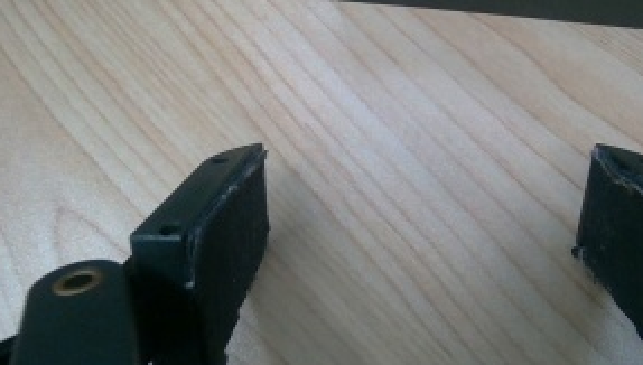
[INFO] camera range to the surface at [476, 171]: 110 mm.
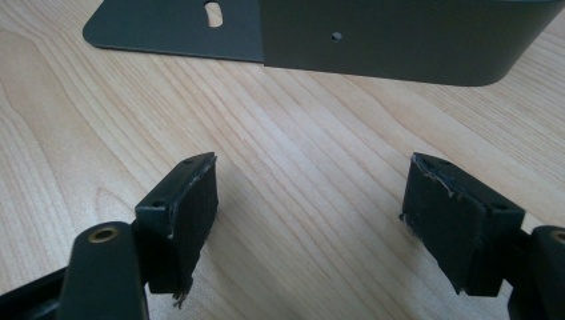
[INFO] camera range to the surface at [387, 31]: 115 mm.
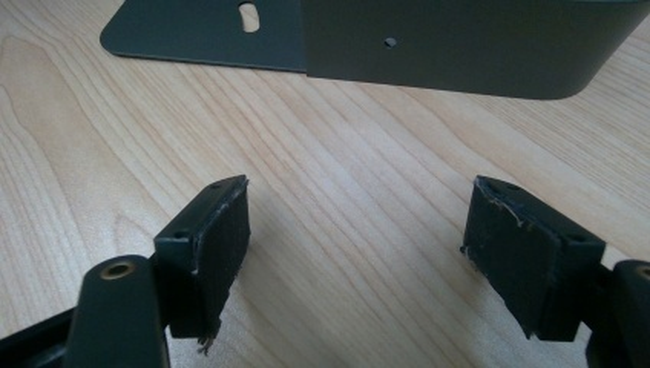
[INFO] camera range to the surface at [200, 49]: 149 mm.
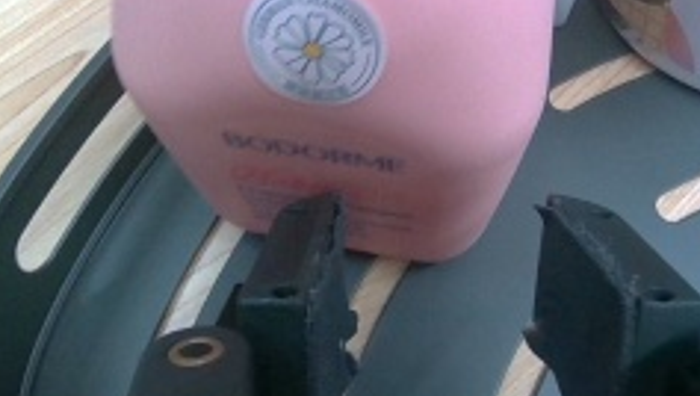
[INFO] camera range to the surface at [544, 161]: 166 mm.
